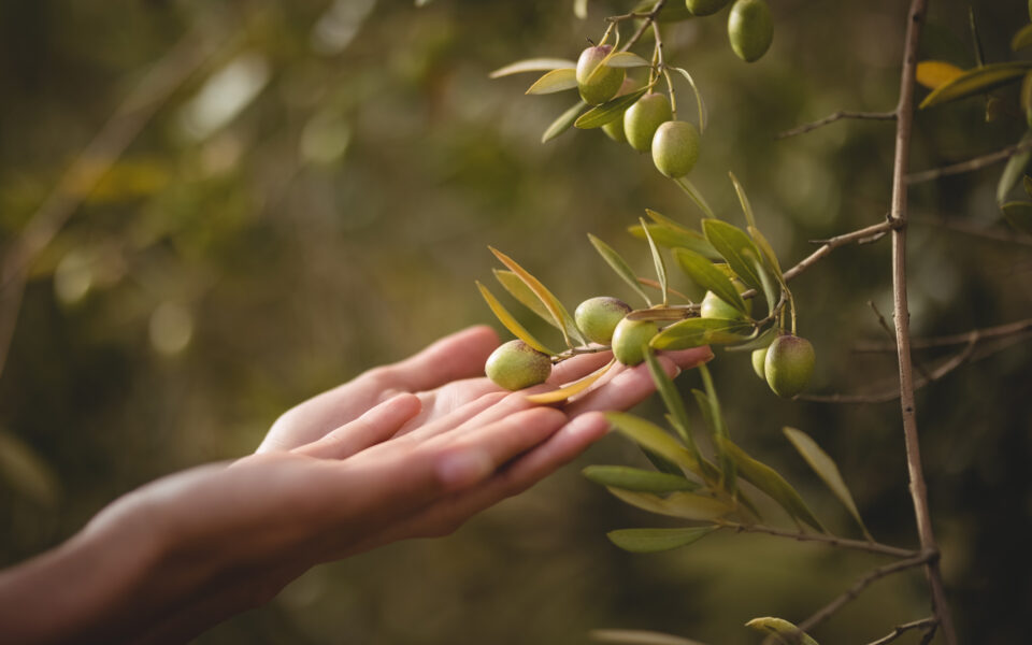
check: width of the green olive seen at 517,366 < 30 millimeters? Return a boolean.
True

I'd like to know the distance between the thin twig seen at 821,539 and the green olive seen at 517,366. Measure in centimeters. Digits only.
13.0

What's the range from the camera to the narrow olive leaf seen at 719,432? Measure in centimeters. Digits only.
27.7

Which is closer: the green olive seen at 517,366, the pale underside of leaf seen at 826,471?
pale underside of leaf

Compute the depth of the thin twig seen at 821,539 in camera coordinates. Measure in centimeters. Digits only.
26.9

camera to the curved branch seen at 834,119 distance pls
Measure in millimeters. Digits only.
310

